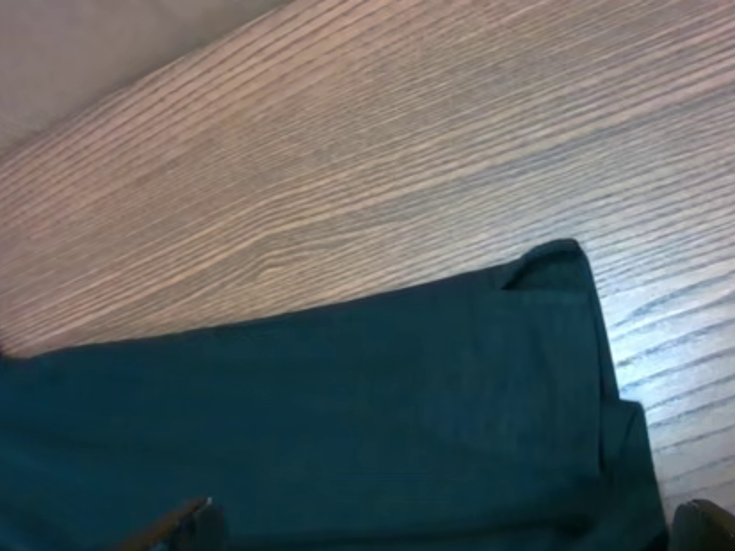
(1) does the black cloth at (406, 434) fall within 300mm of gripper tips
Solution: yes
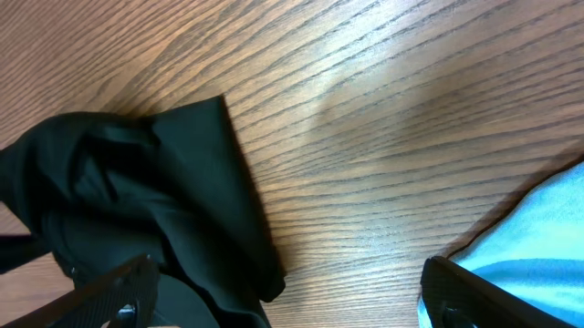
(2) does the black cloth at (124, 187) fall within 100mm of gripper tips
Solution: no
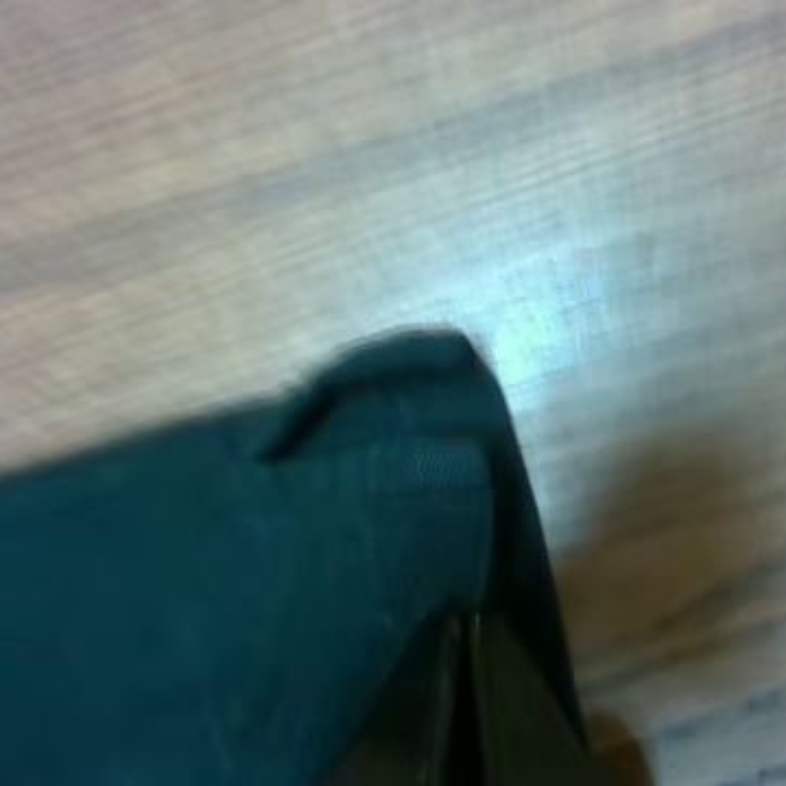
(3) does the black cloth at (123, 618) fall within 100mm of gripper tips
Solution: yes
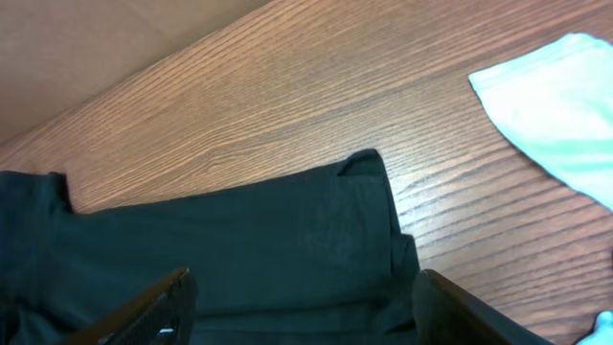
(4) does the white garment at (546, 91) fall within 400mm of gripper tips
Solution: yes
